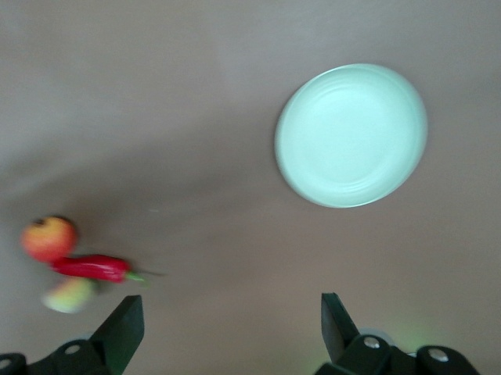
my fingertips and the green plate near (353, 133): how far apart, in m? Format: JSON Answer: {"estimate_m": 0.397}
